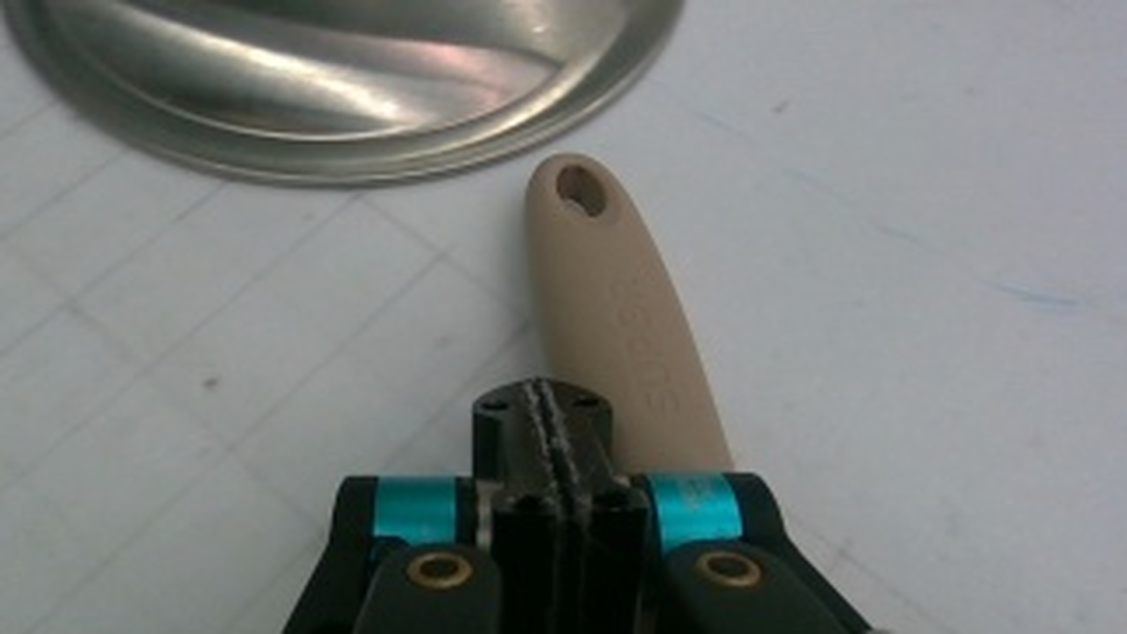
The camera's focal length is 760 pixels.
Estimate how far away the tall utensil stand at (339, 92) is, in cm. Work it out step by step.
Physical size ≈ 10.7 cm
Endpoints: (57, 92), (621, 92)
Size in pixels = 621 - 57 = 564 px
Depth = focal length · physical size / size in pixels = 760 · 10.7 / 564 = 14.4 cm
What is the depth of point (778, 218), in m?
0.137
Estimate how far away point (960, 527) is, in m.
0.113
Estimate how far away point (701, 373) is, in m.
0.094
